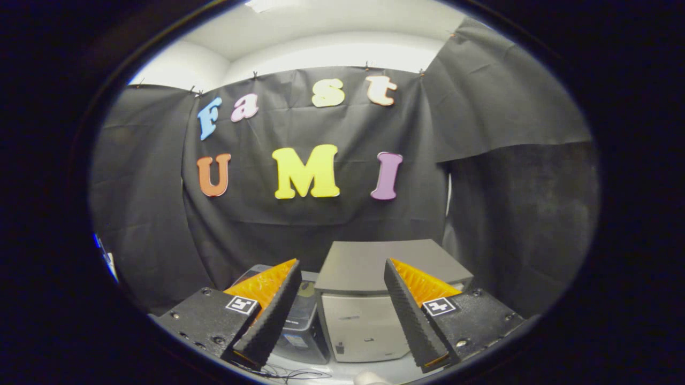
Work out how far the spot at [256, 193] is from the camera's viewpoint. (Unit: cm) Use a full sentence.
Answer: The camera sees the spot at [256, 193] at a depth of 89.6 cm.
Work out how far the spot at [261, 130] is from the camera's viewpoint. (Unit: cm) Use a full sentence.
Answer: The camera sees the spot at [261, 130] at a depth of 85.1 cm.
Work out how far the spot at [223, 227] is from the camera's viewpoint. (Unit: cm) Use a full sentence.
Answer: The camera sees the spot at [223, 227] at a depth of 91.4 cm.
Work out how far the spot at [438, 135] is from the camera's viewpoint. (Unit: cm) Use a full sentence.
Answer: The camera sees the spot at [438, 135] at a depth of 75.7 cm.
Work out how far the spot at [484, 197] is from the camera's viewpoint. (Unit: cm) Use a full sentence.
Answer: The camera sees the spot at [484, 197] at a depth of 55.1 cm.
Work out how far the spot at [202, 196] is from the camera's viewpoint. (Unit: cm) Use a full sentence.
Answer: The camera sees the spot at [202, 196] at a depth of 87.7 cm.
